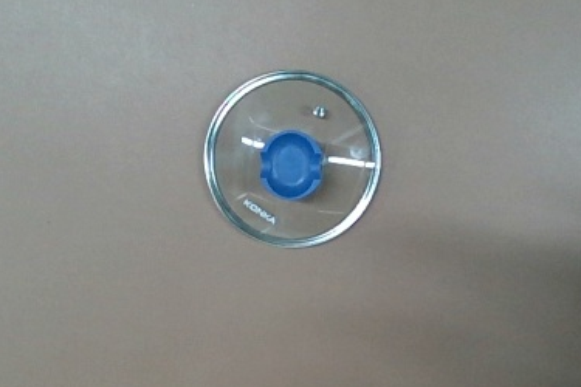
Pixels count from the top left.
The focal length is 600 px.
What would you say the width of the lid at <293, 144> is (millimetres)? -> The lid at <293, 144> is roughly 171 millimeters across.
